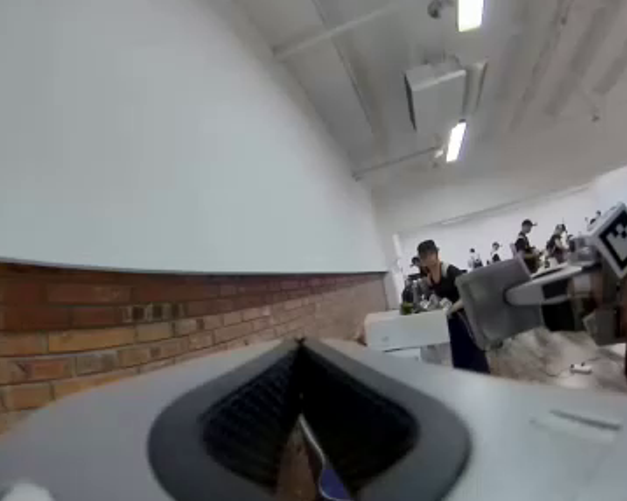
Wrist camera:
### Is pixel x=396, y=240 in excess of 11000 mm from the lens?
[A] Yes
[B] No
B

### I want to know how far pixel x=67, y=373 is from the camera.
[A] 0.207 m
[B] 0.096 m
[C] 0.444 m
C

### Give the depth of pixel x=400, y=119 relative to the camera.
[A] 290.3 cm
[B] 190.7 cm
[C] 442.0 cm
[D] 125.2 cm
A

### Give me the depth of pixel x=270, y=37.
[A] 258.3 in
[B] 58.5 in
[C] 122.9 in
B

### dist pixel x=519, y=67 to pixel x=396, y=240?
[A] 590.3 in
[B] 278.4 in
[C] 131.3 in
C

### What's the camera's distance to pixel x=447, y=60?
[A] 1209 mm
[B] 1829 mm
B

